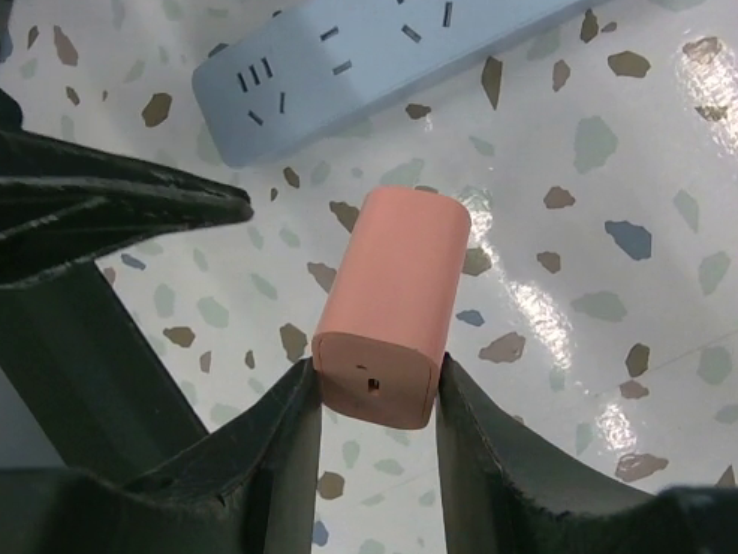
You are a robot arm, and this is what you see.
Measured in 3D, the distance from pixel column 427, row 51 to pixel column 351, row 210 is 7.8 centimeters.
distance from pixel column 306, row 247 to pixel column 267, row 234 is roughly 2.1 centimeters
Between pixel column 508, row 400 and pixel column 550, row 550, the one that comes first in depth is pixel column 550, row 550.
The distance from the camera to pixel column 306, row 247 comes out to 27.0 centimeters.
The z-distance from the camera to pixel column 273, row 370 is 29.3 centimeters.
Looking at pixel column 427, row 51 and pixel column 351, row 210, what sits nearer the lens is pixel column 427, row 51.
